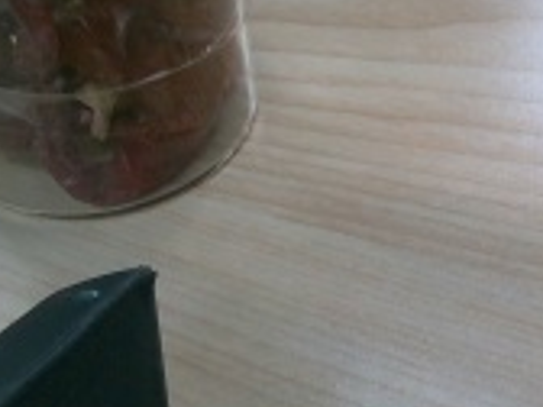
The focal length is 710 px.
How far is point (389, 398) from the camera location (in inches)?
4.42

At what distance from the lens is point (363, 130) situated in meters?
0.151

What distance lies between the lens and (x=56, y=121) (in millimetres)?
125

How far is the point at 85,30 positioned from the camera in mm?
115

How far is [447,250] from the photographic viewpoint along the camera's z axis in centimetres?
13.0

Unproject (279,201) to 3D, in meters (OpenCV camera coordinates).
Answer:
(0.002, 0.000, 0.141)

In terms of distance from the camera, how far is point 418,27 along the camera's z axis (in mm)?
172

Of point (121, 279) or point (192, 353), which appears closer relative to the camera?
point (121, 279)

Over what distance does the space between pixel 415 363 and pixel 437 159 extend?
47mm

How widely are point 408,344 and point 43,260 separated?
6.8cm

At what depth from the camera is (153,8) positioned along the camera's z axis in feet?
0.390

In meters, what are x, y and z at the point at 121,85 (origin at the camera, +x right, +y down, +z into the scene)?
(-0.023, -0.019, 0.123)

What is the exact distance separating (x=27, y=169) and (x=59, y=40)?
2.9 cm

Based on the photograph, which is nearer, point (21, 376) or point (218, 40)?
point (21, 376)

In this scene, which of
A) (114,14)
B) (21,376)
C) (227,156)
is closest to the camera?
(21,376)

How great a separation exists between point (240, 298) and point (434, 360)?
0.036 metres

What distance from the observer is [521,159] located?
14.2 cm

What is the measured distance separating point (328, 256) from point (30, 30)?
5.9cm

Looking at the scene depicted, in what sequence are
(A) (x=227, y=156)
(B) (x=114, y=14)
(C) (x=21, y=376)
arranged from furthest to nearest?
(A) (x=227, y=156)
(B) (x=114, y=14)
(C) (x=21, y=376)

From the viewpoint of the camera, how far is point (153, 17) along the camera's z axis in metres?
0.120

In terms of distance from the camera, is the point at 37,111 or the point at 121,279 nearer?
the point at 121,279

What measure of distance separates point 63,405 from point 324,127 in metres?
0.095

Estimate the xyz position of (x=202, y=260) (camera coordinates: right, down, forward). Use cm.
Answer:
(-1.2, 1.1, 13.4)
